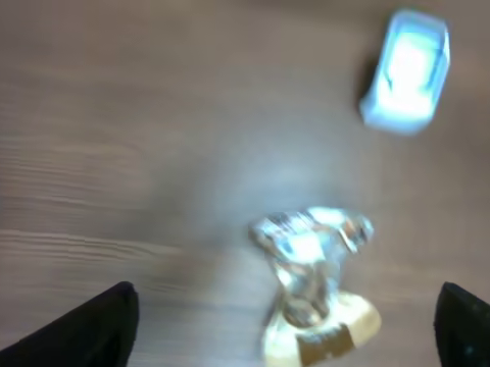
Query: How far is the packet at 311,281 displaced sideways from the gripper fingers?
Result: 3.9 cm right
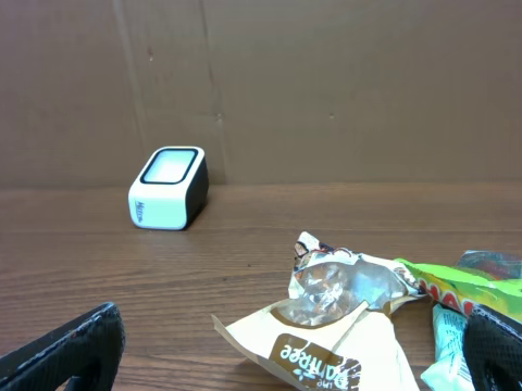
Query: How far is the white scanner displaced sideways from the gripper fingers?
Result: 17.8 cm left
